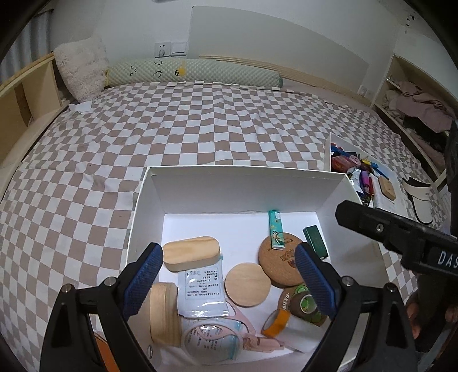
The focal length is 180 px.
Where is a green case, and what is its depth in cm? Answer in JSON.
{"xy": [315, 242], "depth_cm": 28.0}
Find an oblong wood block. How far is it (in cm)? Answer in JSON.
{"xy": [192, 253], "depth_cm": 23.0}
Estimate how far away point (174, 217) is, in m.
0.291
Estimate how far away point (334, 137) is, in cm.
46.6
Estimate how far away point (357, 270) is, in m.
0.200
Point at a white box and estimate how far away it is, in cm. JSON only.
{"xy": [243, 183], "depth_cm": 24.6}
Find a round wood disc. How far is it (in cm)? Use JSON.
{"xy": [248, 285], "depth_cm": 22.4}
